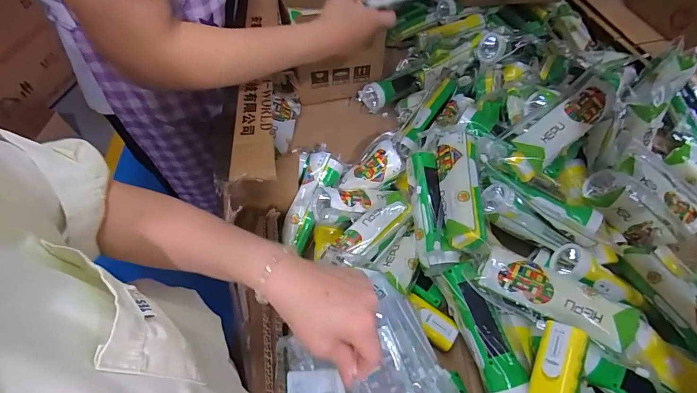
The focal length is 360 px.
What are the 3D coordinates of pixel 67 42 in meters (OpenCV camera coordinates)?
(-0.385, -0.211, 0.501)

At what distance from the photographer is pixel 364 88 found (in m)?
0.724

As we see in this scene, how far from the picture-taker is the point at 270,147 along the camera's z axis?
471 millimetres

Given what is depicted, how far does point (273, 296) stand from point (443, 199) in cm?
29.1

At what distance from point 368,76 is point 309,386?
585mm

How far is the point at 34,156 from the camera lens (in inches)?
10.98

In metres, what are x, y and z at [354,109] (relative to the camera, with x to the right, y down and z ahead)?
(0.013, -0.180, 0.759)

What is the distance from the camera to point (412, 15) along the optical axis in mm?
864

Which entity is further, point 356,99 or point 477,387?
point 356,99

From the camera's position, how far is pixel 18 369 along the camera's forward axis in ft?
0.510

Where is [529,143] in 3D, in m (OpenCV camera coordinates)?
(0.247, -0.072, 0.497)

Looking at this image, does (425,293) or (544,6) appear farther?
(544,6)

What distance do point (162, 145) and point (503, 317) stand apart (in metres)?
0.588

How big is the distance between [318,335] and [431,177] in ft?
1.029

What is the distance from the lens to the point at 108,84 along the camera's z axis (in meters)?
0.522

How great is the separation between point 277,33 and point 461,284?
0.390 metres

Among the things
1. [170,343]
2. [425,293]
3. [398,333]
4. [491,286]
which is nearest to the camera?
[170,343]

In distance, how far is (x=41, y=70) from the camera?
5.297ft

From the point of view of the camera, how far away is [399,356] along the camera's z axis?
1.352 feet

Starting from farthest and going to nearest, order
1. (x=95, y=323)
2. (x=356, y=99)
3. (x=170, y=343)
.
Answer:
(x=356, y=99), (x=170, y=343), (x=95, y=323)

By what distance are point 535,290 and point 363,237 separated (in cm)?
22.3

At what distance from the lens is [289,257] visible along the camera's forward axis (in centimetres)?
31.5

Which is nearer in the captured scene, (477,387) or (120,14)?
(120,14)
